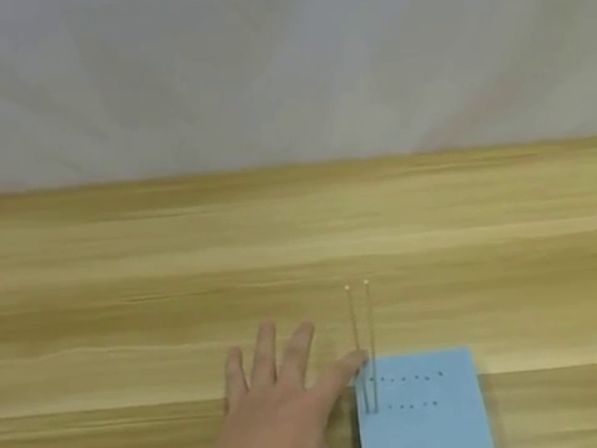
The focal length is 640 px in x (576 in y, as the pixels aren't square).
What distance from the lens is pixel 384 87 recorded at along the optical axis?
0.680m

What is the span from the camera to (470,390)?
499 millimetres

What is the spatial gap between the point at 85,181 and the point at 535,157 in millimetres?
505

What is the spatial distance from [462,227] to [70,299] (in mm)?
392

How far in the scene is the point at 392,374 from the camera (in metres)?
0.512

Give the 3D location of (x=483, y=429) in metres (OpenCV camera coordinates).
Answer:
(0.141, 0.173, 0.480)

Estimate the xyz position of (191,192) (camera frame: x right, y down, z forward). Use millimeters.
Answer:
(-116, -39, 715)

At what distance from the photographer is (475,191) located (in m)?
0.657

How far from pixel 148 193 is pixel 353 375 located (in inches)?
13.54

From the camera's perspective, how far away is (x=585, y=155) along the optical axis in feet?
2.185

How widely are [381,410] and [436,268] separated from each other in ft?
0.571

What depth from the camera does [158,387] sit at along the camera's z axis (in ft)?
1.905

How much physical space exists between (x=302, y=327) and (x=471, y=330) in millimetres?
156

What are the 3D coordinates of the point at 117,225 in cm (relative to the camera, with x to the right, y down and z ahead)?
(-19.0, 0.1, 69.8)

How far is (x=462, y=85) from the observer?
0.670m

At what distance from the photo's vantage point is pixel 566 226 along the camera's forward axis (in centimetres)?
61.7

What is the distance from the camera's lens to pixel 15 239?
70.8 cm

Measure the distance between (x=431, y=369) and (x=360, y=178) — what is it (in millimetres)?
261
